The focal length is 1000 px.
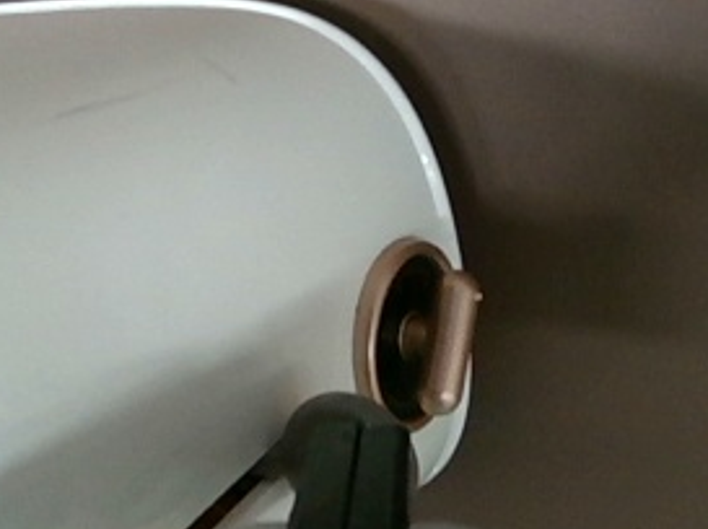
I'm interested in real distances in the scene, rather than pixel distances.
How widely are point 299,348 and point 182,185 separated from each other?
0.117 feet

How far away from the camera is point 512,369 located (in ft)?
0.84

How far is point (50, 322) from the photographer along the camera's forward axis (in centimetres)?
14.7

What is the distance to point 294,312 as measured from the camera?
0.596ft

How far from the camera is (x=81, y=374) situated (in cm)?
14.7

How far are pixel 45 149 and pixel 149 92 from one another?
2.7 cm

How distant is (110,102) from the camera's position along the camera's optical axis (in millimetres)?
181

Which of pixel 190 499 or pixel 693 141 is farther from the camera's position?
pixel 693 141

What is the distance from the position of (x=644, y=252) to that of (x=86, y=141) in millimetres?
123

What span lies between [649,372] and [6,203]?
0.491 feet

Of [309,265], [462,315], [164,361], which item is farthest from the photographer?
[462,315]

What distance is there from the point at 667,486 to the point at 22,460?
162 mm

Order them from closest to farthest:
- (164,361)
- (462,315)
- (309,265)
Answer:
(164,361) → (309,265) → (462,315)

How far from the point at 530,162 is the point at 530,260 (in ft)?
0.08

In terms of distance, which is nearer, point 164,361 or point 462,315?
point 164,361

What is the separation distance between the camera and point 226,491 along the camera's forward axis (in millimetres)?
167

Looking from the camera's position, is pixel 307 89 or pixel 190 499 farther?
pixel 307 89

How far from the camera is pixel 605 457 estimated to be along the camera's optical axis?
0.25 metres

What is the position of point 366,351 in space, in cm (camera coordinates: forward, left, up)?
(19.6, -0.3, -1.6)

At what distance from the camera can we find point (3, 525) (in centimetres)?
13.7

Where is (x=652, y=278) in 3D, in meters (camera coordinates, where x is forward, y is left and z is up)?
(0.225, -0.068, -0.003)

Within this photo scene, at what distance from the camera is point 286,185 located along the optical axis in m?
0.19

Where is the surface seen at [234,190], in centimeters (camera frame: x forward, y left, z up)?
(17.9, 2.1, 1.3)
